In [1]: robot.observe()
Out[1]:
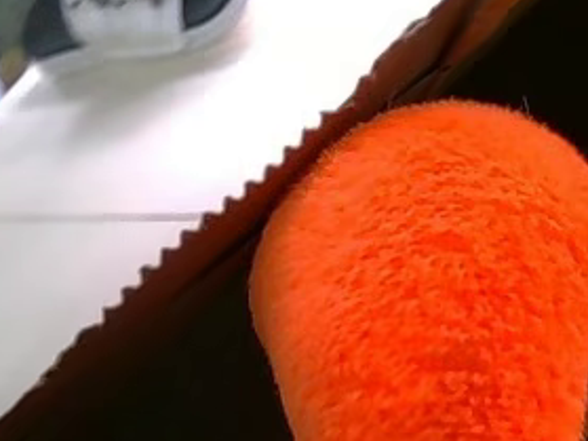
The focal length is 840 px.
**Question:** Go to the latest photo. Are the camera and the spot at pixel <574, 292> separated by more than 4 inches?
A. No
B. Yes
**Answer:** A

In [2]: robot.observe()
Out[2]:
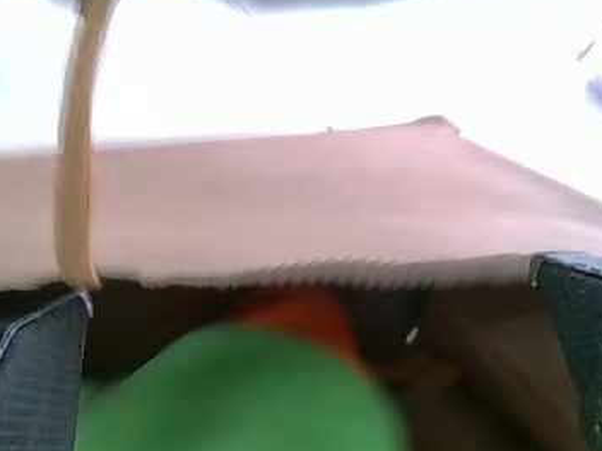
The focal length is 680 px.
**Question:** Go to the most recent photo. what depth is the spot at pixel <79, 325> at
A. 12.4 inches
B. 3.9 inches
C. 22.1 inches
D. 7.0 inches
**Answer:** B

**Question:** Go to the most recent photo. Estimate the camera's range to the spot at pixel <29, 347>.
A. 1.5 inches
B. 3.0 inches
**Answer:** B

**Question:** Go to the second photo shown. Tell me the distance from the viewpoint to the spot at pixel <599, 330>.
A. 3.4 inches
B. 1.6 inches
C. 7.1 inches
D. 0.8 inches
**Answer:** A

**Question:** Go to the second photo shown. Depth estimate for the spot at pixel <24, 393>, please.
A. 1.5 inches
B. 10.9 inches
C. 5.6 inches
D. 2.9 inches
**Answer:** D

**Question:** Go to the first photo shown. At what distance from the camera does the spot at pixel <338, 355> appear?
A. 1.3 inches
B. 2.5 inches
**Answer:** B

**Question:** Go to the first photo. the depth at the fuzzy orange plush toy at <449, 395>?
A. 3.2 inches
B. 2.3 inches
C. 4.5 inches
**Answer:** B

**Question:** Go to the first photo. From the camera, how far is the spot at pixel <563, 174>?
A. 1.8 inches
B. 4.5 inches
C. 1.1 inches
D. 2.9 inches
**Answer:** D

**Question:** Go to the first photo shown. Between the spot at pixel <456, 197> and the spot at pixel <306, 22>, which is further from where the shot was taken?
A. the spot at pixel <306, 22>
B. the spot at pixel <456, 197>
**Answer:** A

